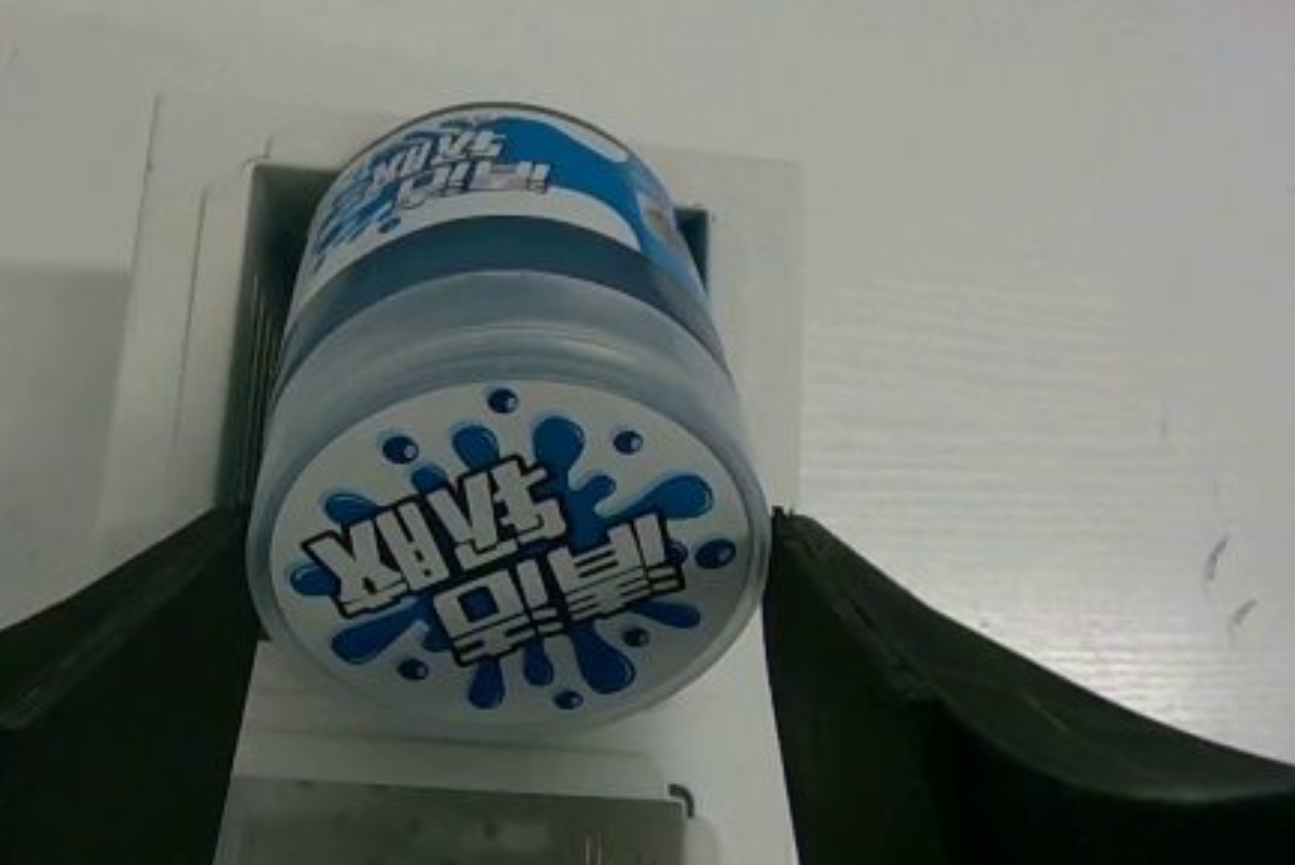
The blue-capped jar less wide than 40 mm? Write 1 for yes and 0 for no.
0
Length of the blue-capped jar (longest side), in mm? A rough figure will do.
about 82 mm
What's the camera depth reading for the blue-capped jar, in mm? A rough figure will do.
about 129 mm
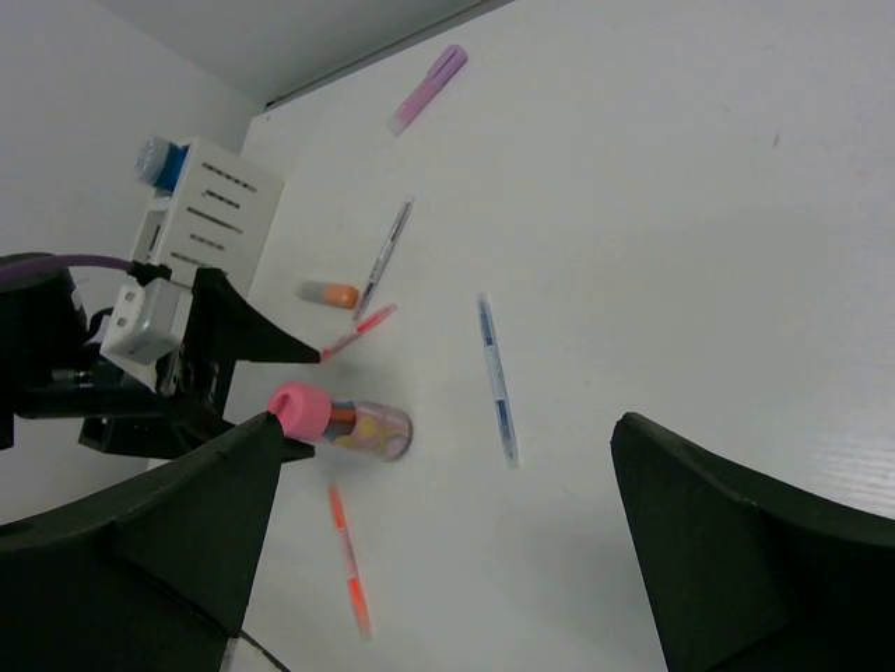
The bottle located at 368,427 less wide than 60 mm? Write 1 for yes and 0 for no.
1
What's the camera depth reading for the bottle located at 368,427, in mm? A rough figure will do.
about 456 mm
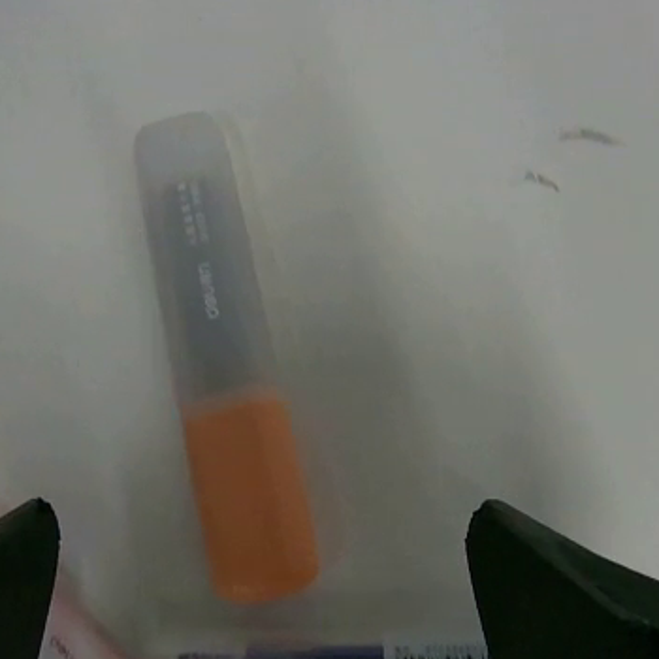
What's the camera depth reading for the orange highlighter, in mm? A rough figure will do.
about 160 mm
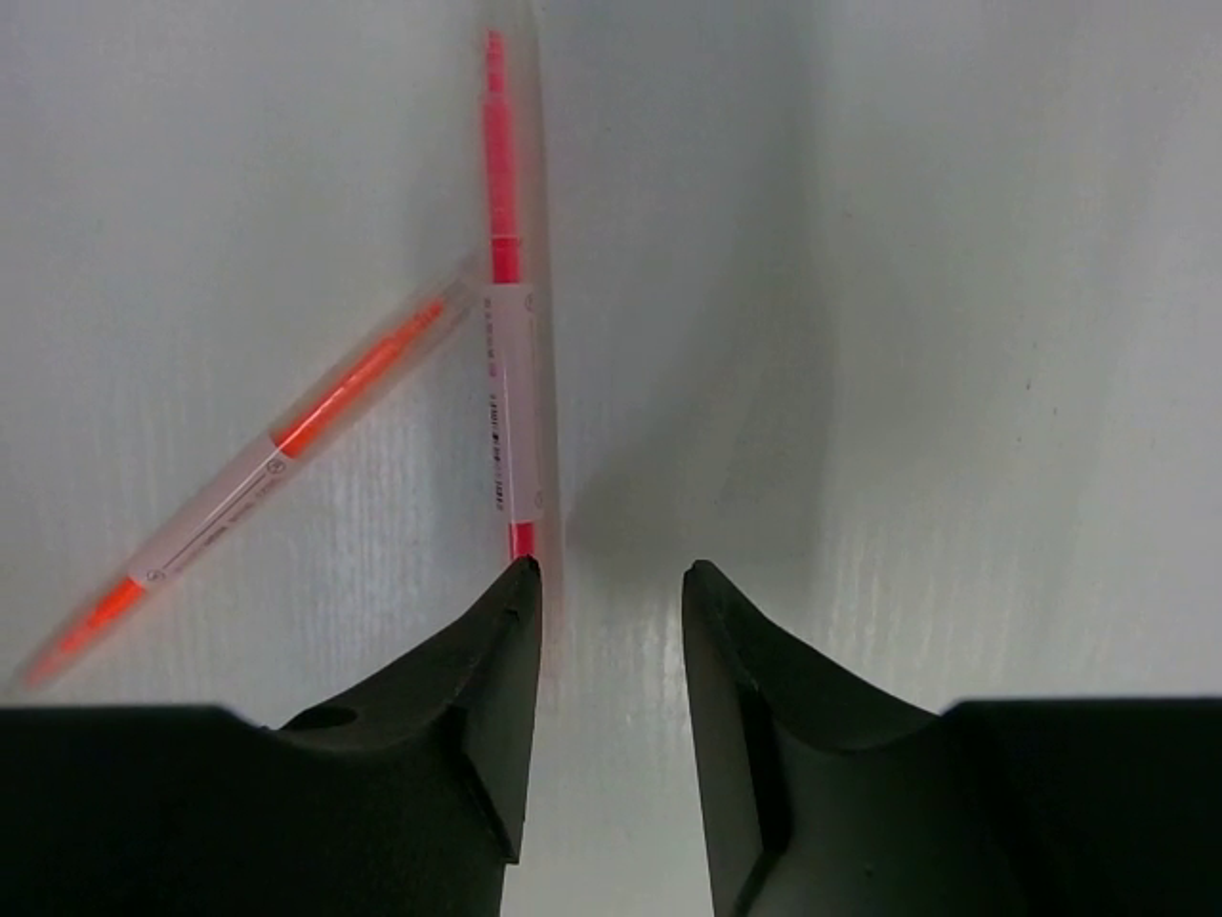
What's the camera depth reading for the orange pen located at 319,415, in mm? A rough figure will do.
about 160 mm
